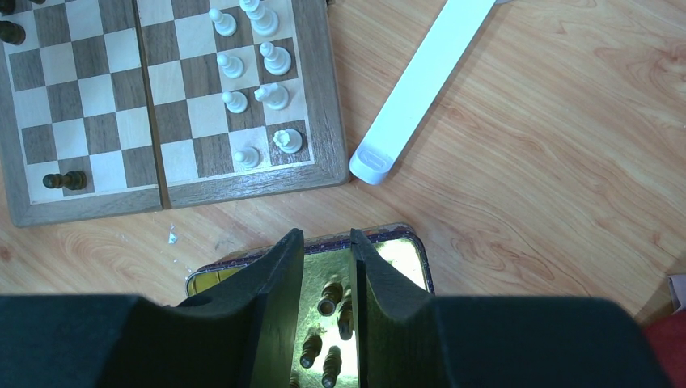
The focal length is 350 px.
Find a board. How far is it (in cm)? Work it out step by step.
Location: (203, 132)
Edges: (152, 104), (334, 79)
Size in the image = √((334 - 152)² + (104 - 79)²) = 184 px
Actual size ≈ 14.5 cm
Depth = focal length · actual size / size in the image = 350 · 14.5 / 184 = 27.6 cm
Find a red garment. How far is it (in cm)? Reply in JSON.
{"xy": [665, 333], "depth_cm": 24.0}
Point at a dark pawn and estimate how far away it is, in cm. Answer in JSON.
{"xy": [56, 181], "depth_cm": 26.2}
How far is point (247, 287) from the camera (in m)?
0.08
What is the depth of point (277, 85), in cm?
23.6
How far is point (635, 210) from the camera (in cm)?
25.6
